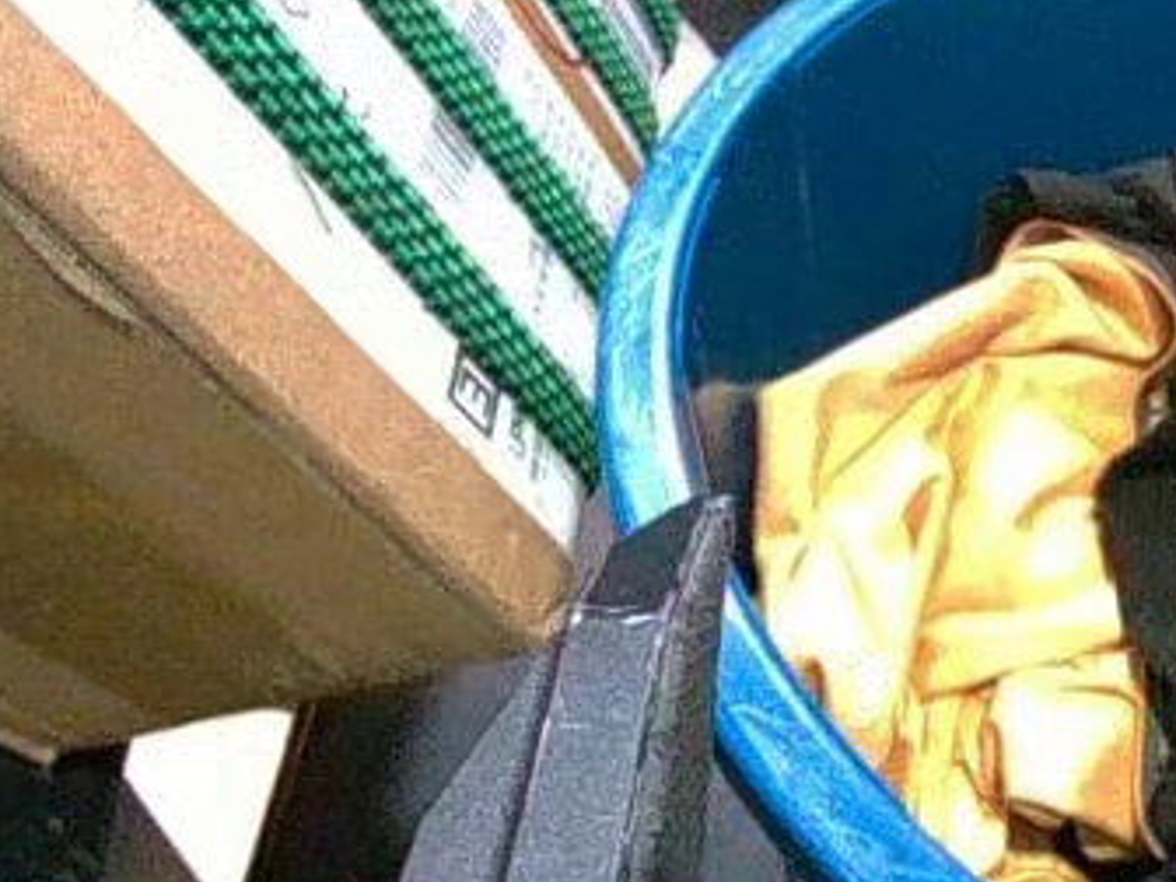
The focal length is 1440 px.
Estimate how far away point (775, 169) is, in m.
0.321
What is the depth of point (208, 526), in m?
0.232
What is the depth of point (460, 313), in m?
0.253
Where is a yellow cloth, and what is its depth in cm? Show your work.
Pixel: (936, 586)
Edge pixels: (757, 562), (1107, 584)
Size in the image = sqrt((1107 - 757)**2 + (584 - 562)**2) = 351 px
True size ~ 7.8 cm
Distance from the camera = focal length * true size / size in the image = 1440 * 7.8 / 351 = 32.0 cm
